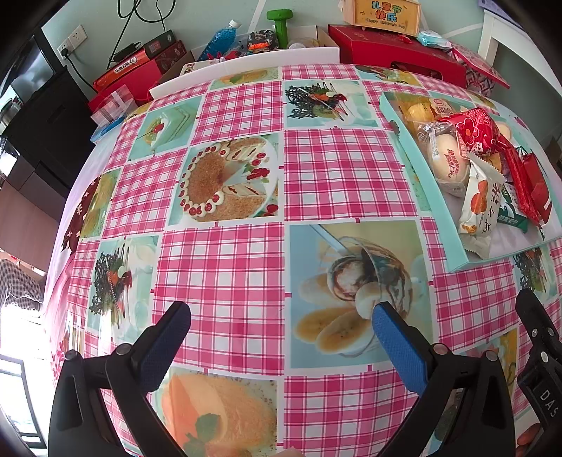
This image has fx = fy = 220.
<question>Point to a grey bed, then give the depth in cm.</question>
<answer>The camera can't see the grey bed from here.</answer>
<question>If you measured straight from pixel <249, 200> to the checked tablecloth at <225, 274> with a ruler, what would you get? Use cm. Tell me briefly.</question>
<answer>~7.2 cm</answer>
